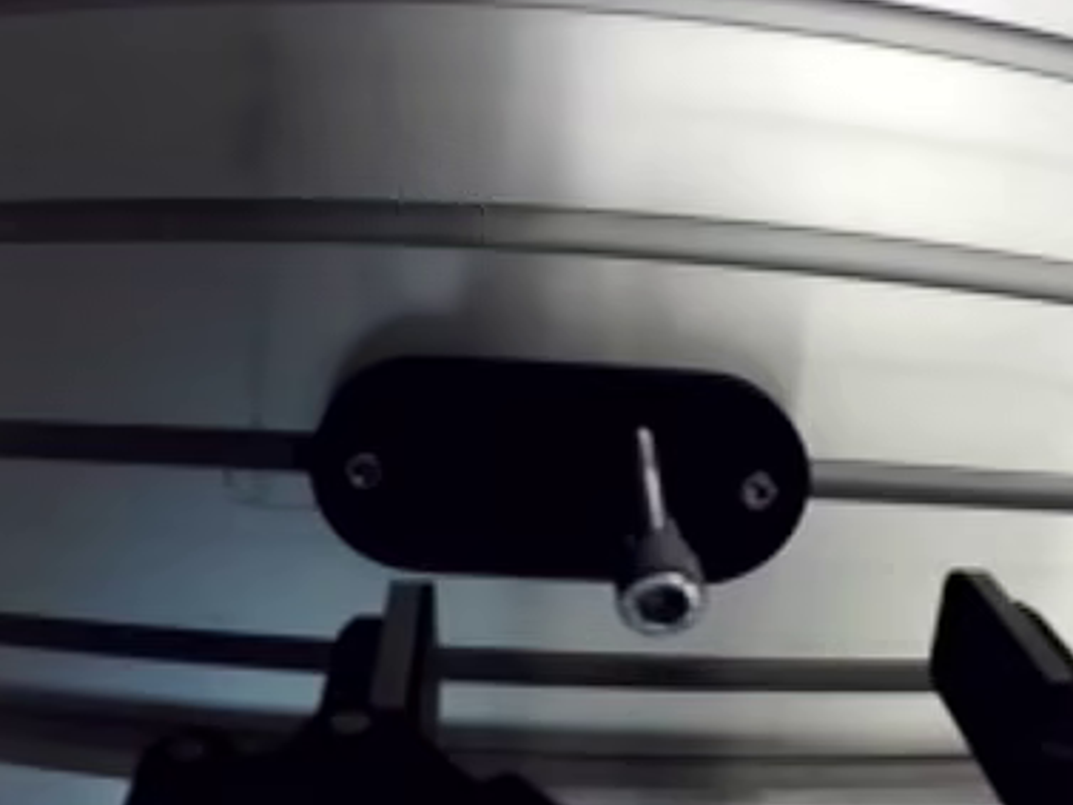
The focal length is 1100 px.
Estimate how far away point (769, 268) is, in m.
0.221
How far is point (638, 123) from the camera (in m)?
0.208
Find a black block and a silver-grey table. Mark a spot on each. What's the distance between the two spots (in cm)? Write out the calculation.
Black block: at (496, 470), depth ≈ 21.9 cm
Silver-grey table: at (724, 118), depth ≈ 20.7 cm
Offset in the image plane ≈ 8.4 cm
Depth offset = 21.9 - 20.7 = 1.2 cm
Straight-line distance = √(offset in the image plane² + depth offset²) = √(8.4² + 1.2²) = 8.5 cm
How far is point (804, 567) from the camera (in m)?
0.243
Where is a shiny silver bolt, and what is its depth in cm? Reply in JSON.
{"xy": [653, 556], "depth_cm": 18.8}
